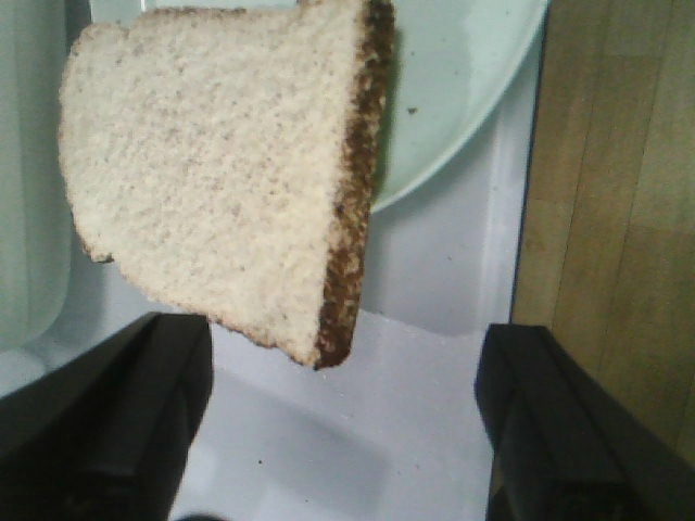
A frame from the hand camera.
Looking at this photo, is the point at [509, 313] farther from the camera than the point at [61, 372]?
yes
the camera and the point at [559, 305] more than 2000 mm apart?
no
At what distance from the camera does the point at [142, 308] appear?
261 mm
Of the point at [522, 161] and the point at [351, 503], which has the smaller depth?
the point at [522, 161]
